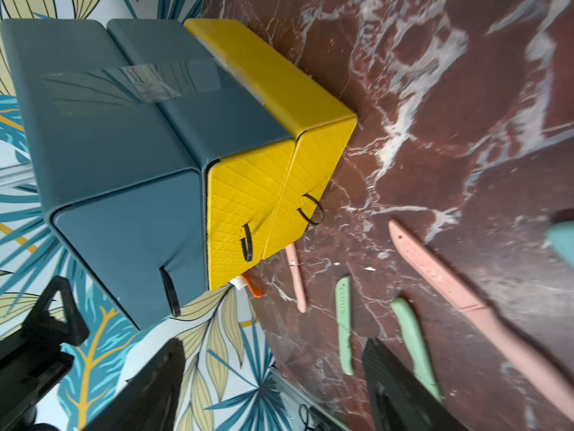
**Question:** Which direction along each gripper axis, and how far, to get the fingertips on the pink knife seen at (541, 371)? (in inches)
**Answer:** 7.2 in to the right, 3.0 in down and 1.6 in forward.

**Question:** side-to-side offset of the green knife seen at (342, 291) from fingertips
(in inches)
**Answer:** 3.6 in to the right.

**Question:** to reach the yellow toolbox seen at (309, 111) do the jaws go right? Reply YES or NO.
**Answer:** YES.

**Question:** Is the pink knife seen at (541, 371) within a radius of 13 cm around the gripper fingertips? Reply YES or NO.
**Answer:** NO.

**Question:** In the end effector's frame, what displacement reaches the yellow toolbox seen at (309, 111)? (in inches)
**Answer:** 1.1 in to the right, 2.7 in up and 5.6 in forward.

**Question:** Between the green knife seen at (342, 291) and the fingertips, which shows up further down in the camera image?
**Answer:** The fingertips.

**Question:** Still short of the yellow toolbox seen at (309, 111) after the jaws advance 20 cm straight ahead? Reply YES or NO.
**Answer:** NO.

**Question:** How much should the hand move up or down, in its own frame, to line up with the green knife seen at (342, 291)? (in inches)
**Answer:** 5.5 in down.

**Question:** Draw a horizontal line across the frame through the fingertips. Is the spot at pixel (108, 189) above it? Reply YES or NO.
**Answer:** YES.

